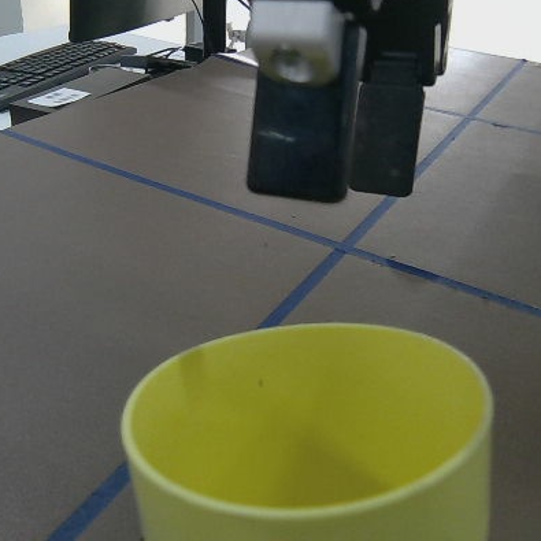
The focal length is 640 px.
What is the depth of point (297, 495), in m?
0.162
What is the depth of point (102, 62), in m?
1.198
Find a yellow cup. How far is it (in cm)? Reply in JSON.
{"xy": [306, 432], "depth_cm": 16.4}
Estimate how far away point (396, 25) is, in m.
0.225
